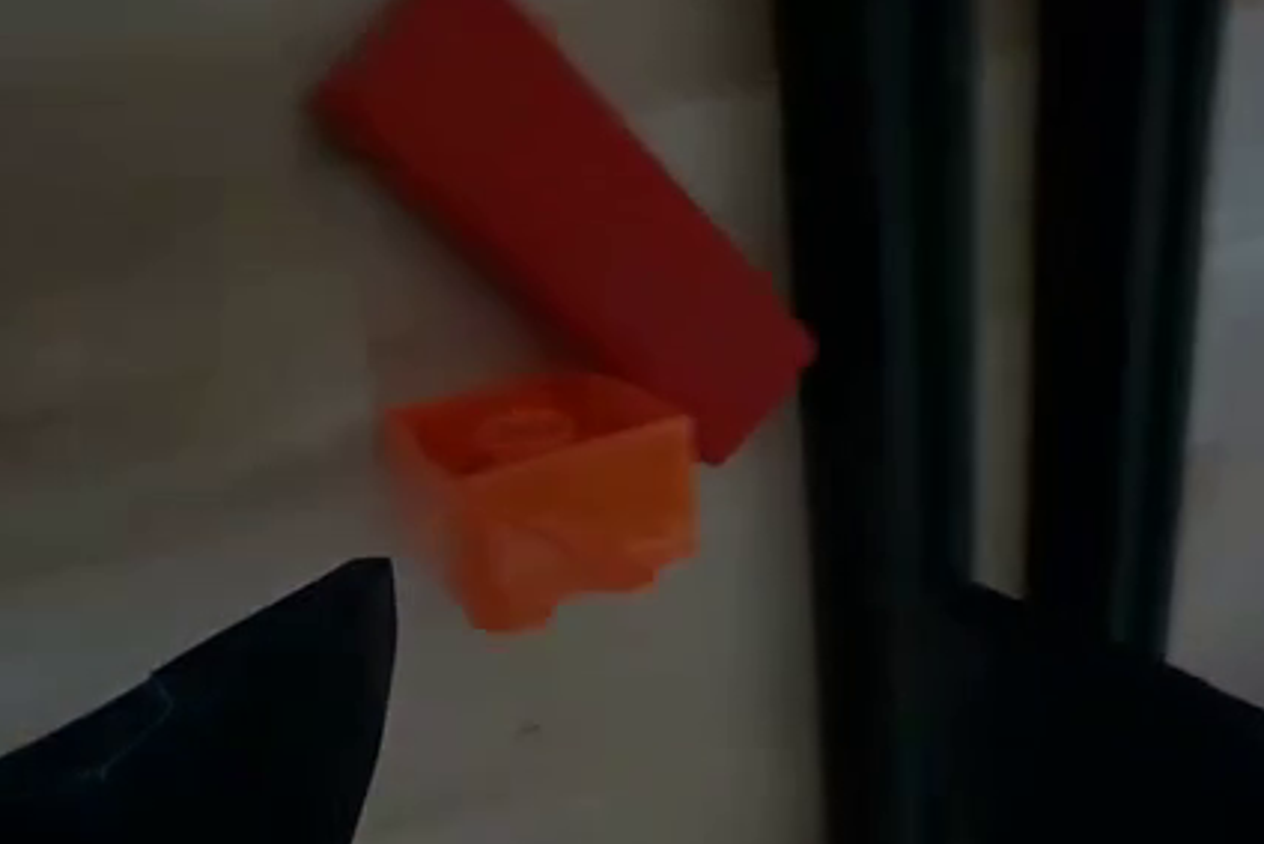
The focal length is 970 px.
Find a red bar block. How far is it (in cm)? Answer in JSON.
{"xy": [454, 99], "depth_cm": 11.4}
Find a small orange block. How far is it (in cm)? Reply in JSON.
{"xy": [541, 460], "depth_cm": 11.3}
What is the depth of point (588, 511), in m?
0.12
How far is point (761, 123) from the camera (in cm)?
14.6
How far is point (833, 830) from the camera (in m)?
0.20
